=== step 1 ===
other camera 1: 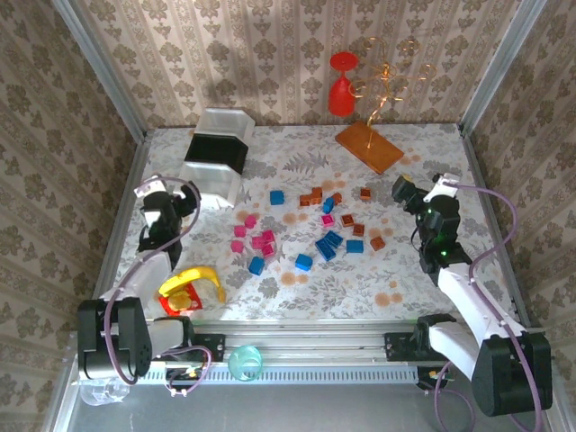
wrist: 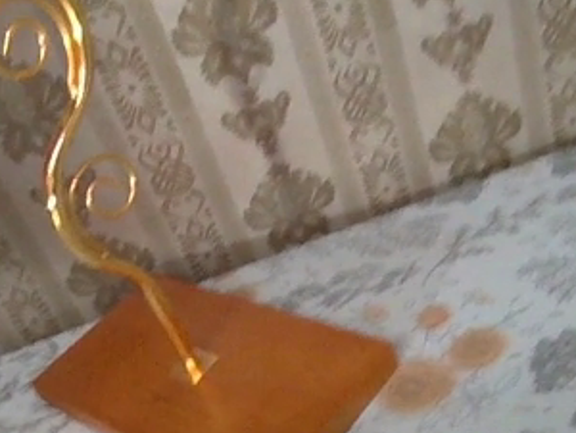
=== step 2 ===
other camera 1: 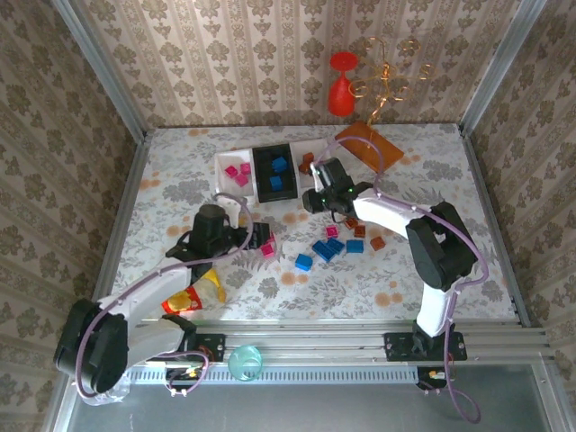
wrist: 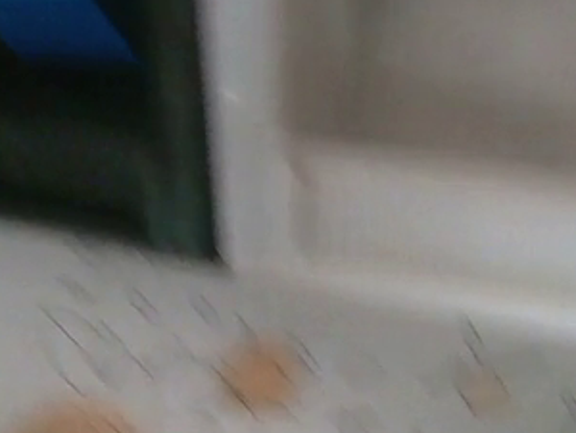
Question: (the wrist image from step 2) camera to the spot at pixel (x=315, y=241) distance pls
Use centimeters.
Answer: 13.5

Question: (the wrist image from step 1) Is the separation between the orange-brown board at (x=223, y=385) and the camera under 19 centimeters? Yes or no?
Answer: no

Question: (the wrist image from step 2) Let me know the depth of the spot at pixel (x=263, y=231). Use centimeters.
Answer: 13.7

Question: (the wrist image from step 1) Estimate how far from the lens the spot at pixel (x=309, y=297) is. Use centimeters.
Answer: 49.6

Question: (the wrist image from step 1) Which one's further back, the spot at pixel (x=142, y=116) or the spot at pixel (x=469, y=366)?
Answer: spot at pixel (x=142, y=116)

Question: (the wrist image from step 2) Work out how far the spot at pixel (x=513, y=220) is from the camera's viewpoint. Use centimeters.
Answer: 12.3

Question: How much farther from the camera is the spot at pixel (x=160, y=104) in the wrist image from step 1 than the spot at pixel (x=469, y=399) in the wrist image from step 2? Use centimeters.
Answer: 34.5

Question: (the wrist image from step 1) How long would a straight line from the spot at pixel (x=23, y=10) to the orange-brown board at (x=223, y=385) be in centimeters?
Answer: 25.3

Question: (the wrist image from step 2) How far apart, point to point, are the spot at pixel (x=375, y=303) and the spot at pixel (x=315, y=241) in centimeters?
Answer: 3.8

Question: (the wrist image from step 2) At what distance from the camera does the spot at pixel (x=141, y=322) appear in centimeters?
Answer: 17.8

